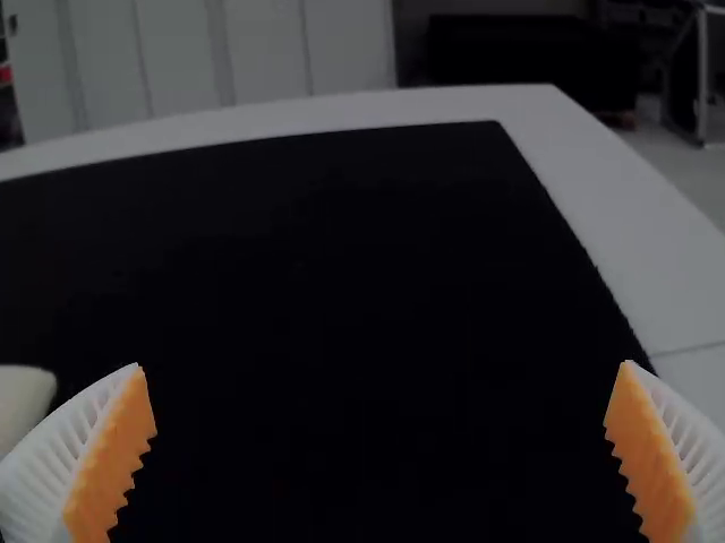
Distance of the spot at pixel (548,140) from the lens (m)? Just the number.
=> 0.81
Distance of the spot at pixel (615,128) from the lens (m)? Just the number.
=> 3.03
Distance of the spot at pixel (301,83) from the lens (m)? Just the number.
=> 3.41
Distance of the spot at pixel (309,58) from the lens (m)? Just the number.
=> 3.34
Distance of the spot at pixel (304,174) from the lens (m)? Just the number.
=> 0.71
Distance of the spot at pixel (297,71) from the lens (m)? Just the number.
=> 3.38
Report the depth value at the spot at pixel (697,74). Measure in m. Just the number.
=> 2.65
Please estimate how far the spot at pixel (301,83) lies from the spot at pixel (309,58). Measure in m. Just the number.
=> 0.16
